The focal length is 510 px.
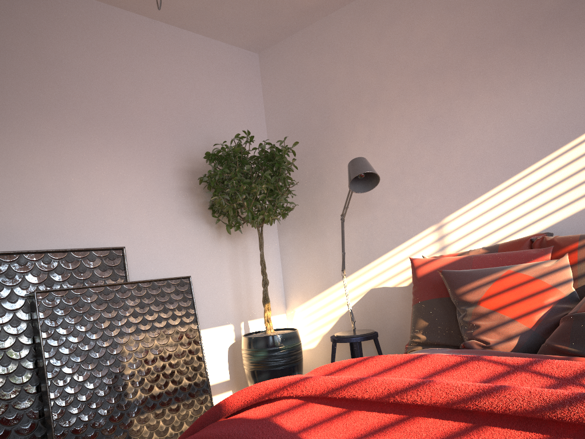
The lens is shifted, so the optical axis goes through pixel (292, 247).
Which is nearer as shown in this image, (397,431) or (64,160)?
(397,431)

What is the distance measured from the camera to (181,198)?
371 cm

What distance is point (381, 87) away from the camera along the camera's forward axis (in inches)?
143

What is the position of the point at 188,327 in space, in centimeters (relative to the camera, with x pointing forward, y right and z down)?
(338, -69, 54)

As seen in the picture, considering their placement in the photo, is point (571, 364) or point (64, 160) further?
point (64, 160)

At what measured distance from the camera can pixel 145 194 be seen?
11.5 feet

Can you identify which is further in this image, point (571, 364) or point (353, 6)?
point (353, 6)

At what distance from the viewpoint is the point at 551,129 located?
2876 millimetres

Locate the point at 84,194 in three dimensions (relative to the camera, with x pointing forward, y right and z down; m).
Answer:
(3.18, -1.31, -0.33)

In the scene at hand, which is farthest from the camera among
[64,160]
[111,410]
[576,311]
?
[64,160]

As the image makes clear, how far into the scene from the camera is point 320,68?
4003 mm

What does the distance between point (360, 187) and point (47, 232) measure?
1891 mm

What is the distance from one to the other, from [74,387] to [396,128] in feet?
8.62

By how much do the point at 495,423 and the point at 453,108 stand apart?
2520 mm

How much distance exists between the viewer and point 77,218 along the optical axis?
3129 millimetres

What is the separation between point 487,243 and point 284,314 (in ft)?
6.07

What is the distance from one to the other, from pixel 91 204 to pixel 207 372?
4.34ft

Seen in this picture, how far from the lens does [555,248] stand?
261 centimetres

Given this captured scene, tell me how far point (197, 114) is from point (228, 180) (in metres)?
0.79

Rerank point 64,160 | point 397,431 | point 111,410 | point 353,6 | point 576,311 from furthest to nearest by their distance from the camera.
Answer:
point 353,6
point 64,160
point 111,410
point 576,311
point 397,431

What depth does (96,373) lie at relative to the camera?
2876mm

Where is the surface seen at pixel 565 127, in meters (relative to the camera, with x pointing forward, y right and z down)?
(2.83, 1.52, -0.67)

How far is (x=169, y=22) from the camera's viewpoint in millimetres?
3774
